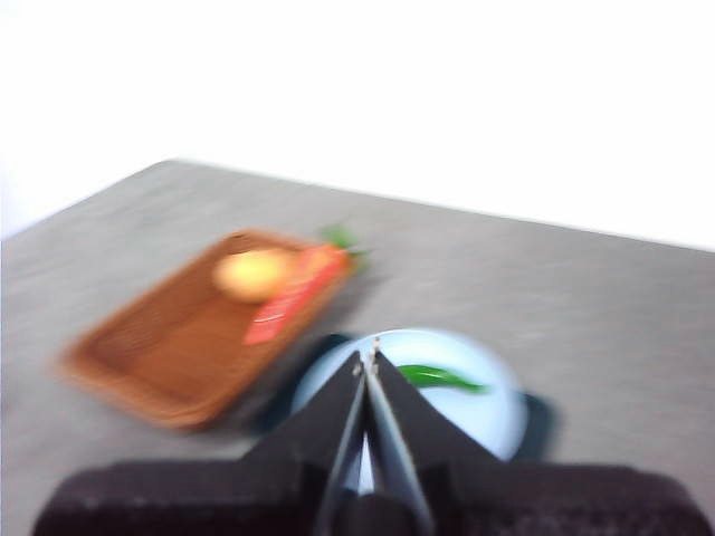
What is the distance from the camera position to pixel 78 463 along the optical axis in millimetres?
472

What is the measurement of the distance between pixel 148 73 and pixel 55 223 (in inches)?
13.10

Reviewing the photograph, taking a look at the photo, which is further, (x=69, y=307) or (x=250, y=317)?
(x=69, y=307)

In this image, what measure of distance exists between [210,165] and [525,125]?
2.042 feet

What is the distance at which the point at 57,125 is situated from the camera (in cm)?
89.6

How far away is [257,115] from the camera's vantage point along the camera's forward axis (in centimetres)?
90.3

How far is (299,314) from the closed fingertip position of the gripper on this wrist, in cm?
41.7

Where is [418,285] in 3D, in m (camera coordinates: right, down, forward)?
(0.069, 0.025, 0.663)

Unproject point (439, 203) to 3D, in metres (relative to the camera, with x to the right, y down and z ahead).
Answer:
(0.121, -0.104, 0.831)

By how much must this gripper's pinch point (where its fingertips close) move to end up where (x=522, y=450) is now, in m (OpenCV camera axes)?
(0.139, 0.136, 0.330)

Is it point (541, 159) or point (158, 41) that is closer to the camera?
point (541, 159)

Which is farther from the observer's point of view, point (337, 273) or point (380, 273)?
point (380, 273)

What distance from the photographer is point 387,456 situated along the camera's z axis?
98mm

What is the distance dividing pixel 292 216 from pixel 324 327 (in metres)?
0.28

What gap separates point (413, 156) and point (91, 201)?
23.32 inches

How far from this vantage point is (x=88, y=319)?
64.6 cm

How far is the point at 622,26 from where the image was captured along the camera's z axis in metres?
0.59

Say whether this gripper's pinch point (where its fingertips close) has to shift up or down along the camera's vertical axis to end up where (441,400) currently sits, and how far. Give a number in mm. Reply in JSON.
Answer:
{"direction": "down", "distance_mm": 104}

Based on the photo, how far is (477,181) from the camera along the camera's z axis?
0.78m

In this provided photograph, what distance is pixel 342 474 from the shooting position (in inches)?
3.48

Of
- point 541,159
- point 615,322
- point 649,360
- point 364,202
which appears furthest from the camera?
point 364,202

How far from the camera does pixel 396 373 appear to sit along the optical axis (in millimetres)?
113

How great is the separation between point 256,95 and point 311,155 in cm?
13.9

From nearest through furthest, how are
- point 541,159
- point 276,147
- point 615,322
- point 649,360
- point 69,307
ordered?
point 649,360
point 615,322
point 69,307
point 541,159
point 276,147

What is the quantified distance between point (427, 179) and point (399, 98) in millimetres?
133

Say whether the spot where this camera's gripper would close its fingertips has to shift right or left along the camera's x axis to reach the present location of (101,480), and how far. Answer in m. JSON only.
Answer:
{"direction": "left", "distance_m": 0.030}

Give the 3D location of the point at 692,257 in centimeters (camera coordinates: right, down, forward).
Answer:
(43.0, -1.2, 66.8)
